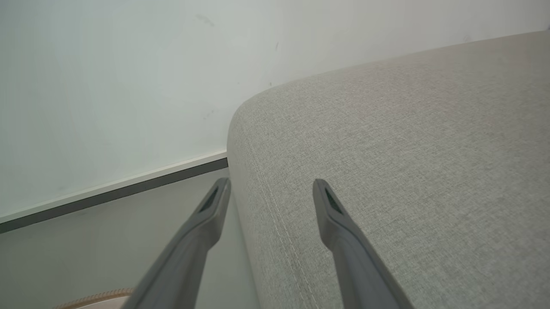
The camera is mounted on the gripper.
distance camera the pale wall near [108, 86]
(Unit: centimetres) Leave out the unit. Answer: 48.8
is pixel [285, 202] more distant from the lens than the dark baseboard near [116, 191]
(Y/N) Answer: N
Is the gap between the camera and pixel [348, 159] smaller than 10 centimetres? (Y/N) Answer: N
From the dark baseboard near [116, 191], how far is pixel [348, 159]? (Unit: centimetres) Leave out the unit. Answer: 74.7
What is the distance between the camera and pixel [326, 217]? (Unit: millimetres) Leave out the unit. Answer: 85
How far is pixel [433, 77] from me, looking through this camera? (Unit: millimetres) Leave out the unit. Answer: 279
